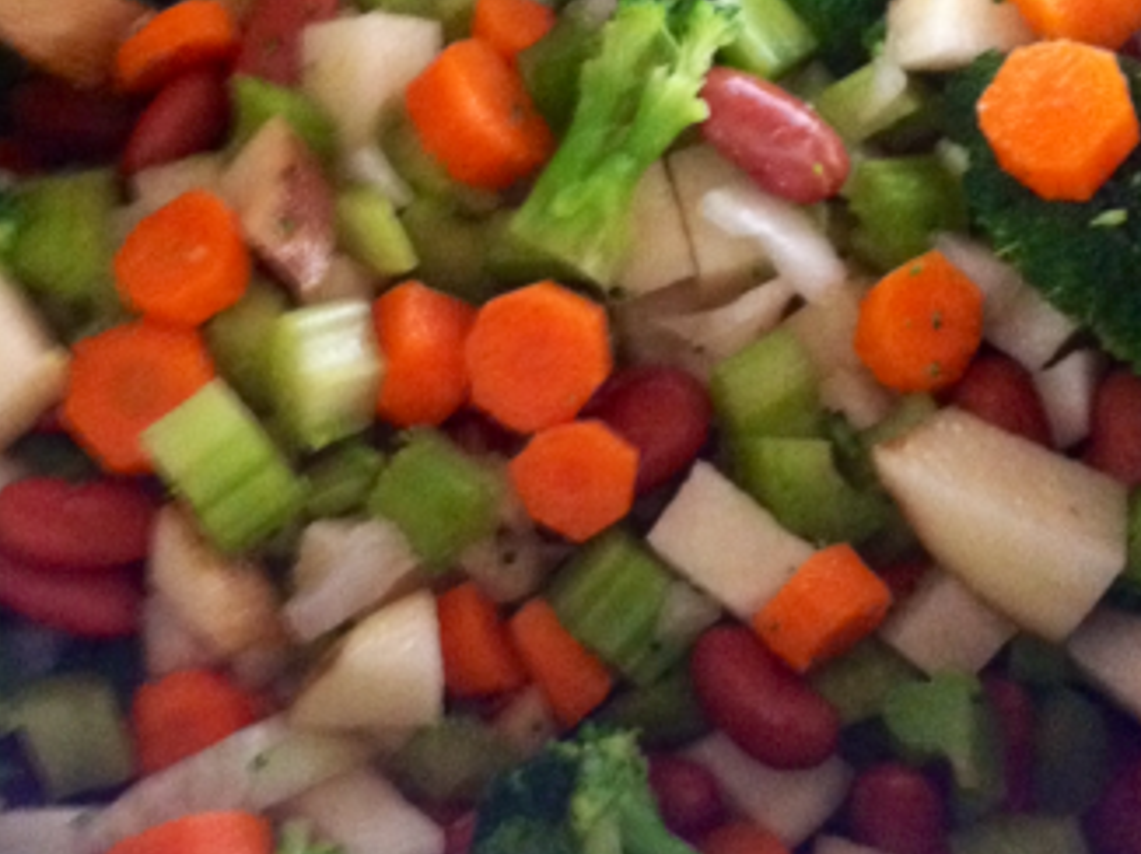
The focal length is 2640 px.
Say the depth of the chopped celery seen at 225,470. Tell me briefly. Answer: Close to 278 mm.
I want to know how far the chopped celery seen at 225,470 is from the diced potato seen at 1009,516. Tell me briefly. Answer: approx 82 mm
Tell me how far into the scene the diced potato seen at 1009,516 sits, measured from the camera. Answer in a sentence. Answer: Its depth is about 272 mm.
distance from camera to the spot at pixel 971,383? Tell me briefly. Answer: 284 mm, roughly.
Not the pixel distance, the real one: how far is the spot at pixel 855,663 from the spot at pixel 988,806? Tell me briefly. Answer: Around 20 mm.
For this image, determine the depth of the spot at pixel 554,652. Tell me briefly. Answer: Depth: 279 mm.
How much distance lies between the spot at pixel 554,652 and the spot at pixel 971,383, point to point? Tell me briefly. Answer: About 53 mm.
